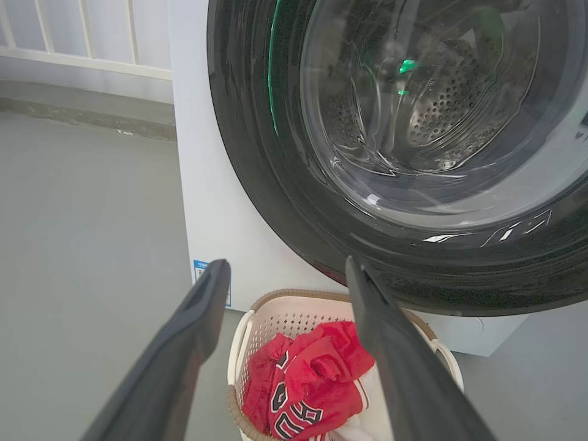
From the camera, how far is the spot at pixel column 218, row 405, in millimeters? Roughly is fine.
477

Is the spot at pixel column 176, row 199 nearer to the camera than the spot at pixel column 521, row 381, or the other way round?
spot at pixel column 521, row 381

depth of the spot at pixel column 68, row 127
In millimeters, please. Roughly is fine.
1177

